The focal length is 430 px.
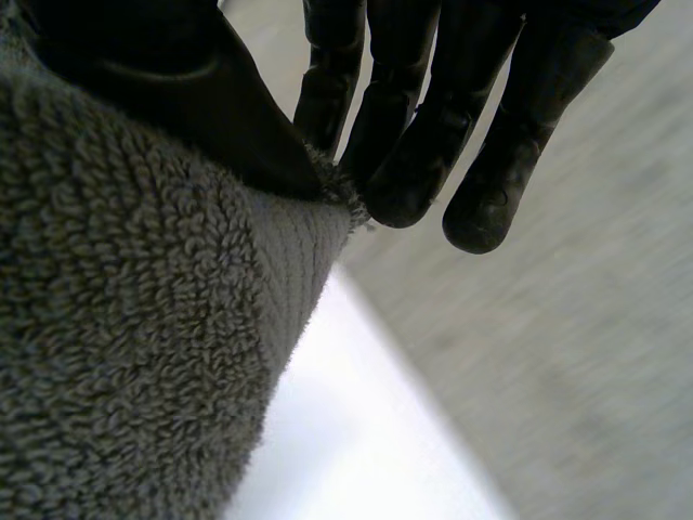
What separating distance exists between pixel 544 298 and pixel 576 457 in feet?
0.636

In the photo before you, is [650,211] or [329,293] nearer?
[650,211]

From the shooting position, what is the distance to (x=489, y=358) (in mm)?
568

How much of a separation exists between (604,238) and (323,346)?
0.361 metres

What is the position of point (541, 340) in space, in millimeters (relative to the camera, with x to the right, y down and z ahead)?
(251, 106, 535)

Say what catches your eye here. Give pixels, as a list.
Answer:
- towel [142,326]

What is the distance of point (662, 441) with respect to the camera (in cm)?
46.7

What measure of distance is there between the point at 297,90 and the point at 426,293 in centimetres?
42.3

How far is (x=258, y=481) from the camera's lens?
1.077 feet

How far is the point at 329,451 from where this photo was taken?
1.342ft

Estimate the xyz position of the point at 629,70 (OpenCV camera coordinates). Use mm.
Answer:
(336, -218, 495)

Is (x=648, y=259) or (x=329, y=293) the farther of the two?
(x=329, y=293)

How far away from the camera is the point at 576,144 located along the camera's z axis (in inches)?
20.57

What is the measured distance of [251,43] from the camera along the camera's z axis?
0.813 meters

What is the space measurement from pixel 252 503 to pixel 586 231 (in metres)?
0.465

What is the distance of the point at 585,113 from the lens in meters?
0.518

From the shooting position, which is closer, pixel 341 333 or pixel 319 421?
pixel 319 421

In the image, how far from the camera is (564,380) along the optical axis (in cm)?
52.0
